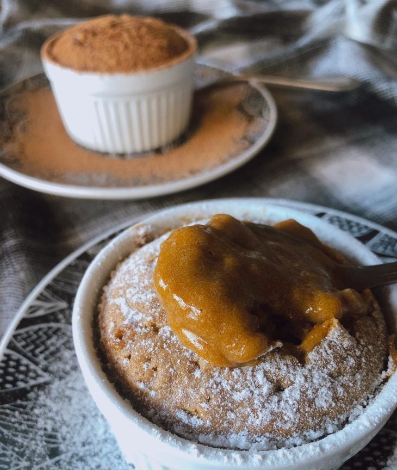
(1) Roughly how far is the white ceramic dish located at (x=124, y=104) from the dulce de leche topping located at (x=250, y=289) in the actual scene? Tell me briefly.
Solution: 199 millimetres or so.
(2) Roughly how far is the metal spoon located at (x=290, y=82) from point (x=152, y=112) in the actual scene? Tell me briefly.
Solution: 110 millimetres or so.
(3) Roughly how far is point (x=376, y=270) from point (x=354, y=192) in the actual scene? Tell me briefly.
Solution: 136 millimetres or so.
